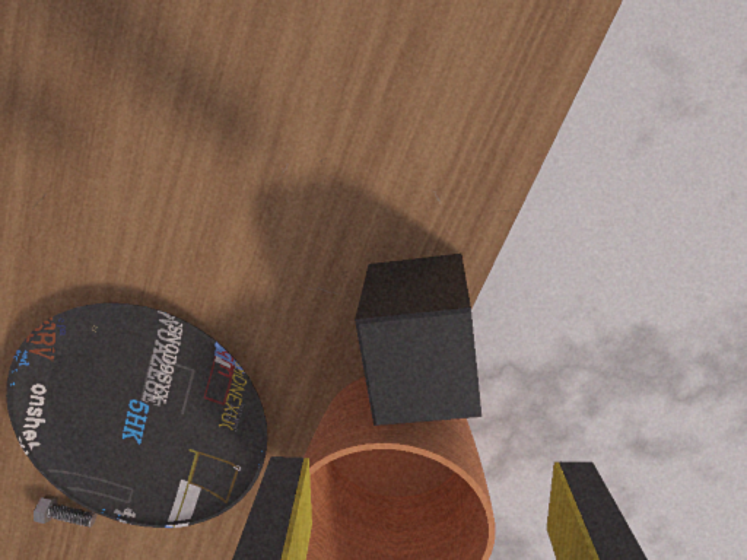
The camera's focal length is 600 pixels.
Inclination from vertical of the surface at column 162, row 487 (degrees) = 89
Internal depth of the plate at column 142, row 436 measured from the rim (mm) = 7
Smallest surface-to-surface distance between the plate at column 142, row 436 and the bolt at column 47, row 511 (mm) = 7
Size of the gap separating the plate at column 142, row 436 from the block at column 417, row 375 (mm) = 62
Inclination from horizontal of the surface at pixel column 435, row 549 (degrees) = 85
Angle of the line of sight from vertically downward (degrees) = 22
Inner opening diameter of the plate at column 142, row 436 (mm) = 127
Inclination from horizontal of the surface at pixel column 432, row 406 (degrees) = 0
